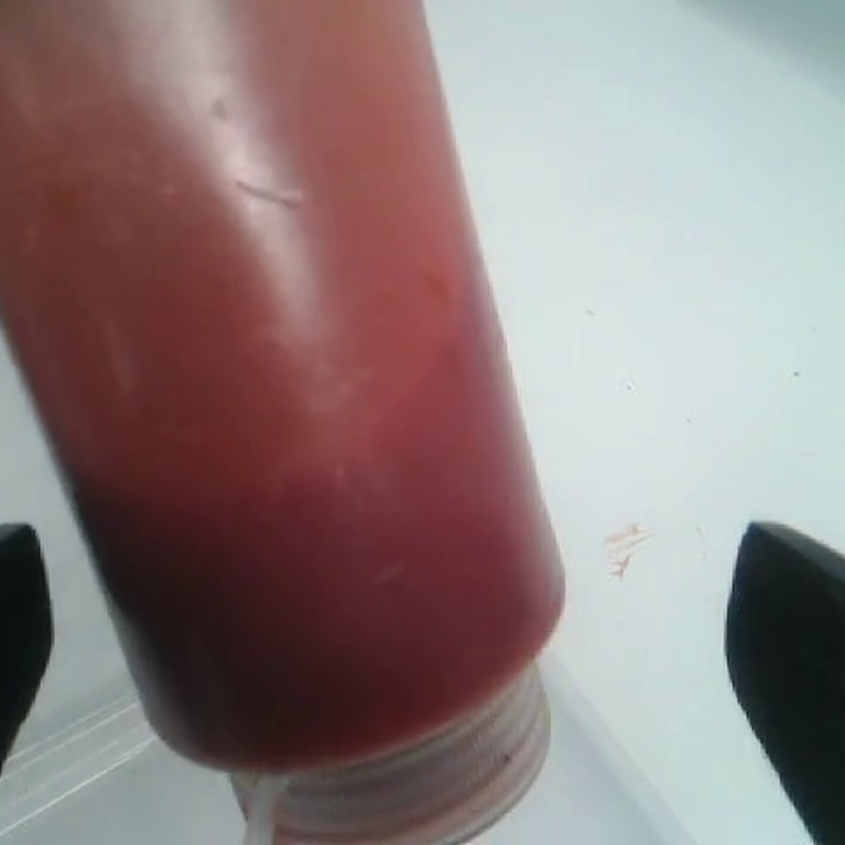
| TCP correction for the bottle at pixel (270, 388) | 1 centimetre left and 4 centimetres up |
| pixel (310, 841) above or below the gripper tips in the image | below |
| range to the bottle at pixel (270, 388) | 9 centimetres |
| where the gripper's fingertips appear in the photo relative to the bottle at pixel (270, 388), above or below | below |
